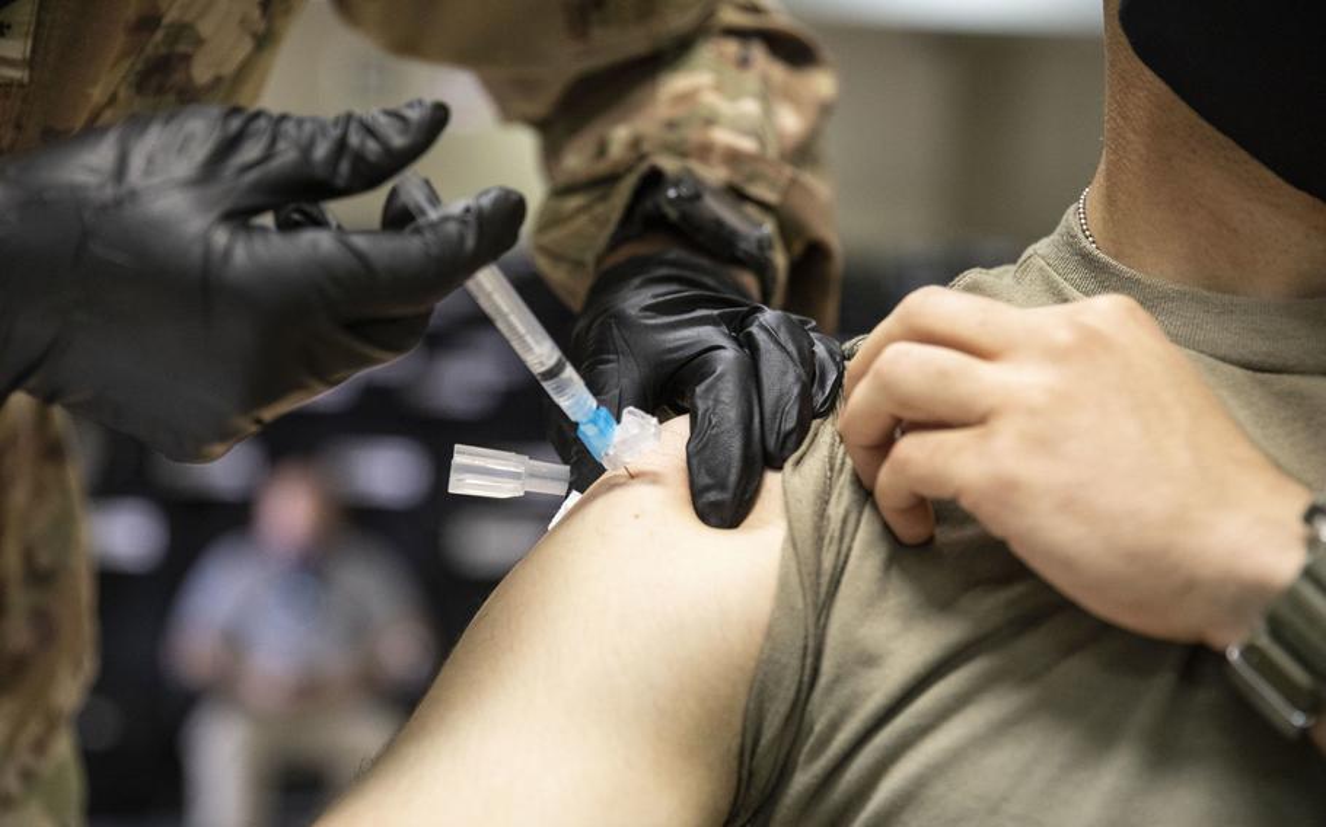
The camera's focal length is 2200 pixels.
The depth of the spot at pixel [1229, 185] is 63.1 centimeters.
Seen from the camera, the syringe lies at a depth of 64.0 centimeters.
The black nitrile glove near [703, 372] appears at a camera distance of 68.4 centimeters.
